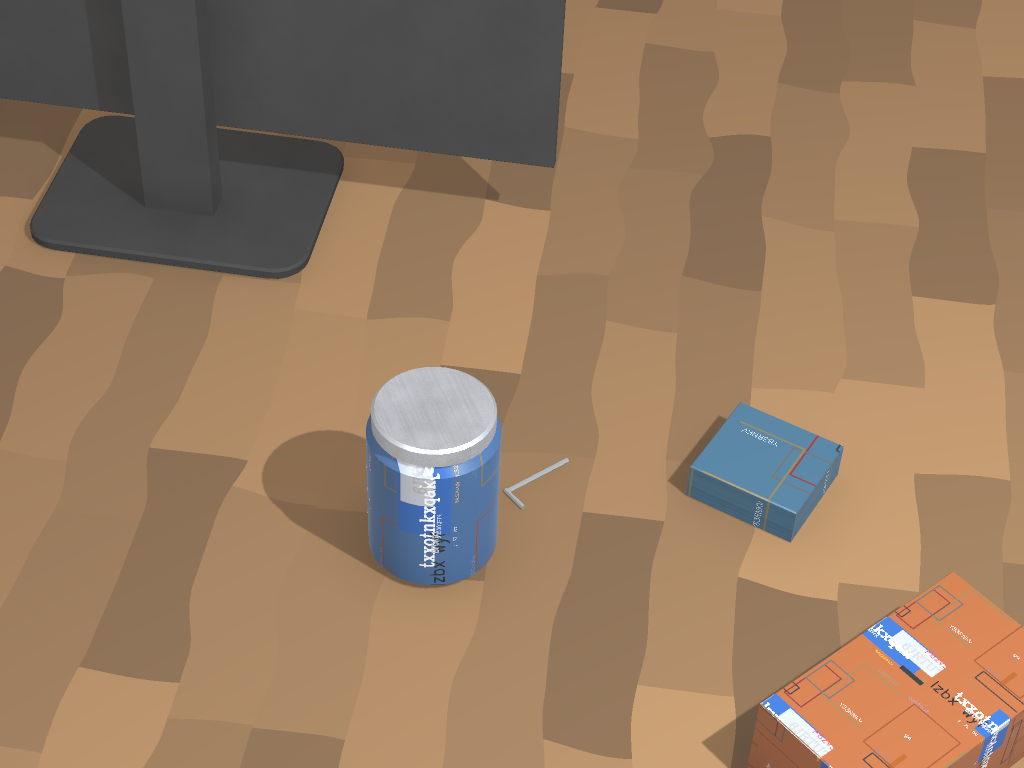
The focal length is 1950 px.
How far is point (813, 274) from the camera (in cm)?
151.0
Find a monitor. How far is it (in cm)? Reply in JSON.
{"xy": [266, 83], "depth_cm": 145.8}
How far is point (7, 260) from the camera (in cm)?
148.8
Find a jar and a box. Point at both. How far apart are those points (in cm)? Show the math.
Jar: at (433, 475), depth ≈ 119.1 cm
Box: at (764, 471), depth ≈ 131.1 cm
Offset across the image ≈ 21.8 cm
Depth offset = 131.1 - 119.1 = 12.0 cm
Distance = √(offset across the image² + depth offset²) = √(21.8² + 12.0²) = 24.9 cm
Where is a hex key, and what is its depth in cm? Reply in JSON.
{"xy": [530, 479], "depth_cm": 133.5}
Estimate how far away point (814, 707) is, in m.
1.124
